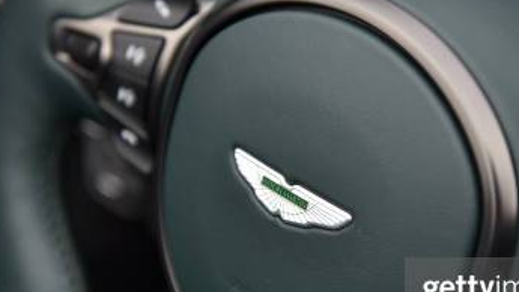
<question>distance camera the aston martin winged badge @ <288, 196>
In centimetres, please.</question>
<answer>58.2</answer>
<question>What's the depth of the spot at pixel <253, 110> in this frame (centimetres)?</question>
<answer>59.1</answer>
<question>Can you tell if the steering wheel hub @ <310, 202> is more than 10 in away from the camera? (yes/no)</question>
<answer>yes</answer>
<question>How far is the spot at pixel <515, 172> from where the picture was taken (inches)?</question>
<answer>21.6</answer>
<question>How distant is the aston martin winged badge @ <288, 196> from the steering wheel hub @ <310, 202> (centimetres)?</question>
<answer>1.0</answer>
